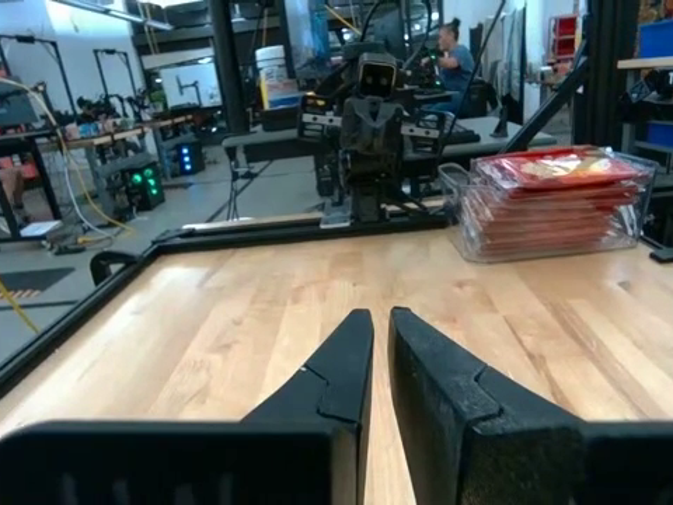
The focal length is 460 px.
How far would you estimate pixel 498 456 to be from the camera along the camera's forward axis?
0.174 feet

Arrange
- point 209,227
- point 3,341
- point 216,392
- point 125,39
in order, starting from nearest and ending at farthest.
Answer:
1. point 216,392
2. point 209,227
3. point 3,341
4. point 125,39

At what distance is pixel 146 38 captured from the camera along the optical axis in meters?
5.14

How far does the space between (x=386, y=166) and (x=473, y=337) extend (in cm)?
36.4

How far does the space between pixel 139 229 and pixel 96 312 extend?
12.277ft

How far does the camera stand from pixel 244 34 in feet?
4.16

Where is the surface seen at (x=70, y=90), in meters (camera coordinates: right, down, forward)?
(-2.790, -1.701, 4.770)

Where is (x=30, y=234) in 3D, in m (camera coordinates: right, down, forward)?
(-2.639, -0.151, 3.906)

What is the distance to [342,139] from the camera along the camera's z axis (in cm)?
54.5

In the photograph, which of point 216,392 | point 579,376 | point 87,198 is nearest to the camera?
point 579,376

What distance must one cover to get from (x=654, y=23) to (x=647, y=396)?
354.2cm

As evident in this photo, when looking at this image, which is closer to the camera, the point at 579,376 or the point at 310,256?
the point at 579,376

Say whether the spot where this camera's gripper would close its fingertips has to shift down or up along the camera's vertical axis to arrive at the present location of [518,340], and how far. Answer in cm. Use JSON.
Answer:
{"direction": "down", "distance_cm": 6.1}

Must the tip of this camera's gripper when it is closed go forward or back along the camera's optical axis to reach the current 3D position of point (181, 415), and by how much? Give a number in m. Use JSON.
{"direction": "forward", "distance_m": 0.264}

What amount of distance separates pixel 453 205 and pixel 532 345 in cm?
34.5

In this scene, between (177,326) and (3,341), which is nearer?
(177,326)

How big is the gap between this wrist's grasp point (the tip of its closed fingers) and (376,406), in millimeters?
267

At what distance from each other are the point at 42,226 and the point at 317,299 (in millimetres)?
4343

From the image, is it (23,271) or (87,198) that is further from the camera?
(87,198)

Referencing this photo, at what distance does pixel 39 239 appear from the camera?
3.94 metres

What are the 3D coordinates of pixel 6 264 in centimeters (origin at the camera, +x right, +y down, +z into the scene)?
(-276.2, 10.0, 378.8)

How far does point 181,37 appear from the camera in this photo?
16.814ft

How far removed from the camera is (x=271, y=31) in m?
1.27

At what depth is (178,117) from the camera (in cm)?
534.0

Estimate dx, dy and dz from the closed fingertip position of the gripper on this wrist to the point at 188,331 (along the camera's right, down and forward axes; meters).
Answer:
(-0.178, 0.069, 0.403)

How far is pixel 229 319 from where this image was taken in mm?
526

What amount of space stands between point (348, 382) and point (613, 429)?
4.1 cm
